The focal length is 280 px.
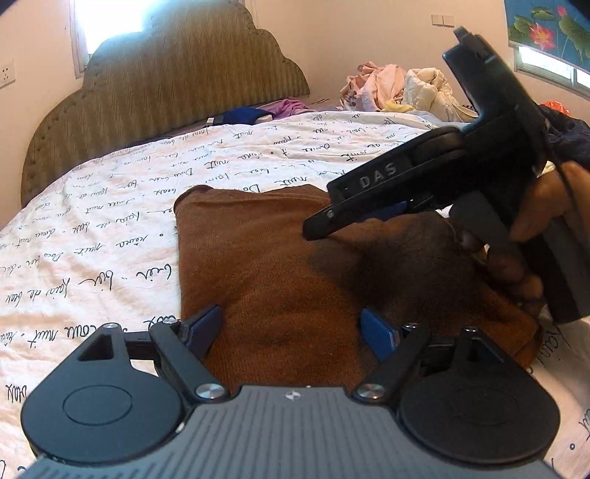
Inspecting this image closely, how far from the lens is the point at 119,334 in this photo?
0.083 m

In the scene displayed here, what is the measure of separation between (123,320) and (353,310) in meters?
0.163

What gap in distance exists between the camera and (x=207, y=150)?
51.2 cm

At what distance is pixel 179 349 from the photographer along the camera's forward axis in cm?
8.0

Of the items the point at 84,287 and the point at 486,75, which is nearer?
the point at 486,75

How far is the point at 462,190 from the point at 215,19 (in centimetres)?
166.1

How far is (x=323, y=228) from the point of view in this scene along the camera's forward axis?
0.589 feet

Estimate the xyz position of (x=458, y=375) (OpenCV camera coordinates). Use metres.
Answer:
(0.047, 0.036, 0.060)

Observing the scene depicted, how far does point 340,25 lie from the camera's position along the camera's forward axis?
165.3 centimetres

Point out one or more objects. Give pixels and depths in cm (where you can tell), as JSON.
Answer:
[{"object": "padded olive headboard", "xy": [166, 81], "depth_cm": 103.3}, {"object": "brown knitted garment", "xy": [280, 258]}, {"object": "dark garment", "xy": [568, 140]}]

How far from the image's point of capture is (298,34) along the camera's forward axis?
5.808ft

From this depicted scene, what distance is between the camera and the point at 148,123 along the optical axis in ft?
3.396

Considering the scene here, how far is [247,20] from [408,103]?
1286mm

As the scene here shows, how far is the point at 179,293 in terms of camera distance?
0.197 meters

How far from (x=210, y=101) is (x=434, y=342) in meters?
1.550

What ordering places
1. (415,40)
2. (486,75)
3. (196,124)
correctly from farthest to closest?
(415,40) → (196,124) → (486,75)

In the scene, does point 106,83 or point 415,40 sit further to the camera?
point 415,40

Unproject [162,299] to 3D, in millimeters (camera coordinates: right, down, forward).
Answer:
(-99, 40, 193)
